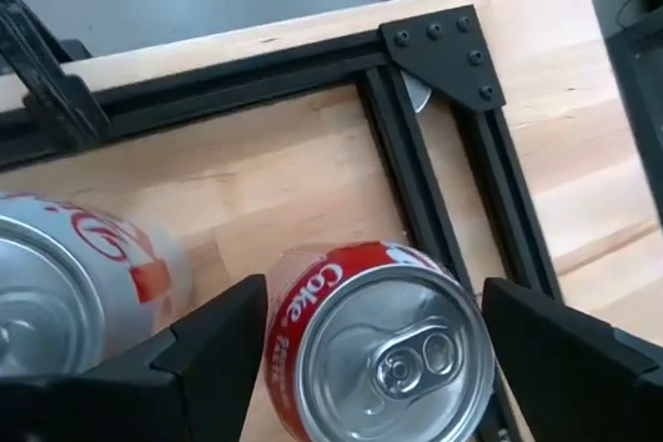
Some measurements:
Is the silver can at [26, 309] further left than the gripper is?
yes

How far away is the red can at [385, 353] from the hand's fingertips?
1.7 cm

